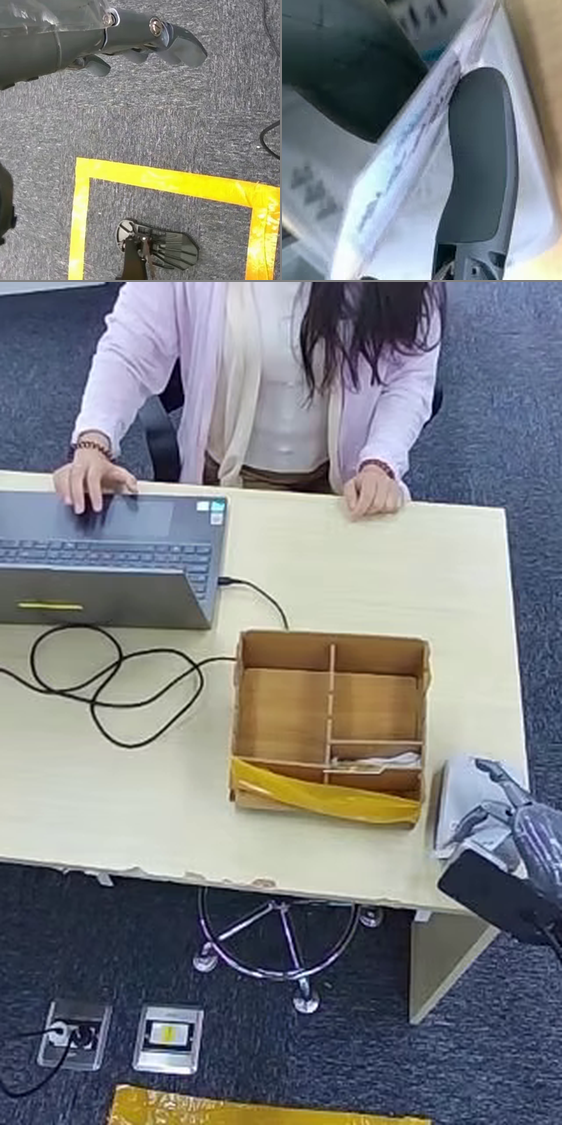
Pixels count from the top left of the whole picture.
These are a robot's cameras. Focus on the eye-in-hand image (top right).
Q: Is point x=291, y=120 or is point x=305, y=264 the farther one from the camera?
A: Looks like point x=305, y=264.
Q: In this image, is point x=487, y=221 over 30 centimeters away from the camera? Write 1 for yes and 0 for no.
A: 0
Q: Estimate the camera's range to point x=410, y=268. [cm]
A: It's about 20.7 centimeters away.
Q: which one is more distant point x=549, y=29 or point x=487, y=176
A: I think point x=549, y=29.
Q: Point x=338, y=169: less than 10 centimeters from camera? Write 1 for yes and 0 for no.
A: 0
